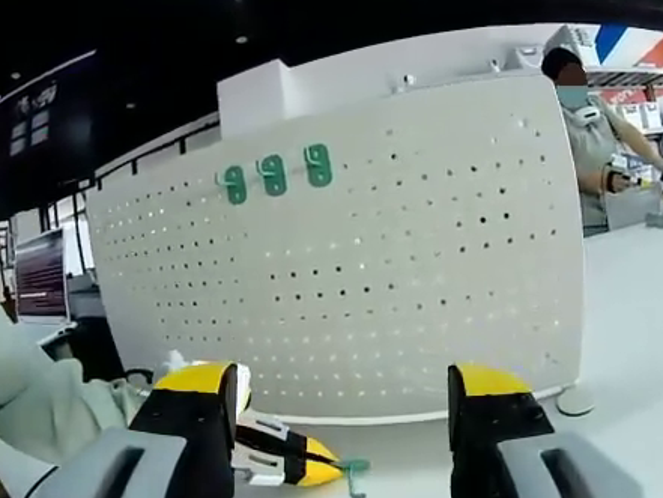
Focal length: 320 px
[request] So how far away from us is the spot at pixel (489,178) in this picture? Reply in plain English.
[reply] Approximately 28.2 centimeters.
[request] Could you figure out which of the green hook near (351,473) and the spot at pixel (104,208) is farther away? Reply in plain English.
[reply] The spot at pixel (104,208), by depth.
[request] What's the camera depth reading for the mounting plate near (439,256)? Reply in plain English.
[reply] About 30.7 centimeters.
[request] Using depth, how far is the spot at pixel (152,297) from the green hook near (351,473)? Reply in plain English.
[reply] Close to 35.6 centimeters.
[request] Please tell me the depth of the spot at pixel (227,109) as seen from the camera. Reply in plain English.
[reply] Maybe 278.8 centimeters.
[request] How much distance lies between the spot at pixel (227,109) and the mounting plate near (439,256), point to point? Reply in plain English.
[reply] Somewhere around 305.0 centimeters.
